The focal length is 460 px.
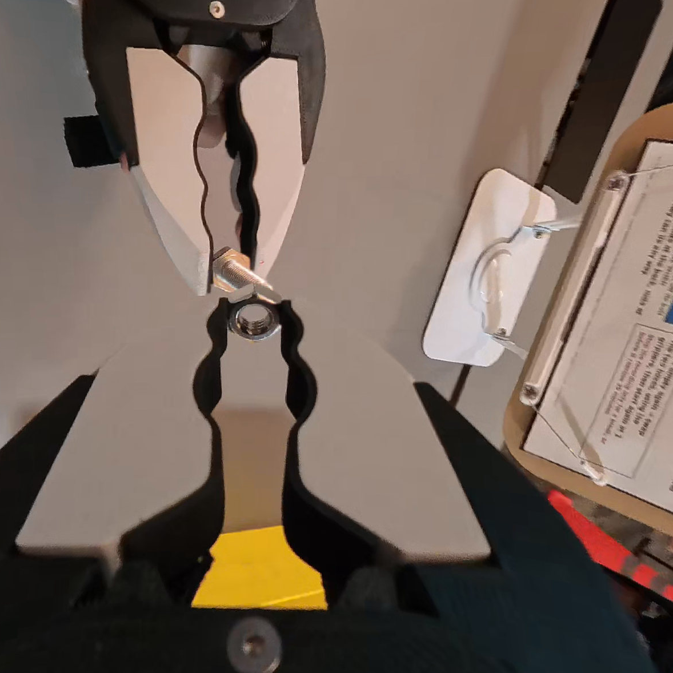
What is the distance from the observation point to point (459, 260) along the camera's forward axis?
55.7 cm

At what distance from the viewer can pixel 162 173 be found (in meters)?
0.162

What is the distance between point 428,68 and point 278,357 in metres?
0.302

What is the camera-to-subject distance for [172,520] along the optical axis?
0.214ft

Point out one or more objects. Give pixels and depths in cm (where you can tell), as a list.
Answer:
- white stand [465,312]: 59.6 cm
- bolt [234,277]
- nut [252,323]: 14.1 cm

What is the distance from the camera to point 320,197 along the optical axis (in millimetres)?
413

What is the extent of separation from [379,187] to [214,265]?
0.306 metres

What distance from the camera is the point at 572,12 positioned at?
1.778ft

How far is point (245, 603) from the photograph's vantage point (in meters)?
0.375

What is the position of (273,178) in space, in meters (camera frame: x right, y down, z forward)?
(-0.028, -0.065, 0.186)

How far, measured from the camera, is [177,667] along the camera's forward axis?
0.047m

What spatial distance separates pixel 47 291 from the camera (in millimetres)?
291

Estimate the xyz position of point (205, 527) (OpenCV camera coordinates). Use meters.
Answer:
(-0.021, 0.030, 0.071)
